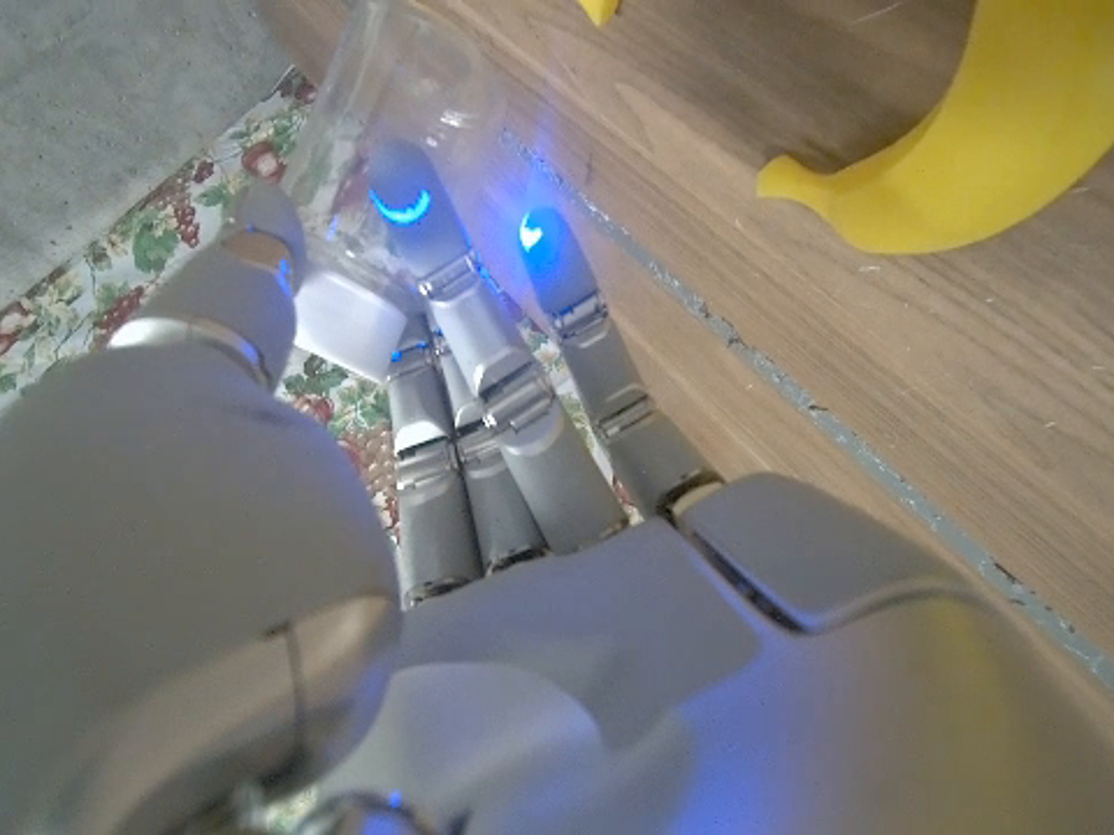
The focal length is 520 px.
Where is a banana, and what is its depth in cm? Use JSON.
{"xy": [1066, 59], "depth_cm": 11.1}
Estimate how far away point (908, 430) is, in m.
0.251
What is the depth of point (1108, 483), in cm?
18.9
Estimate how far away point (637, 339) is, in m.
0.435
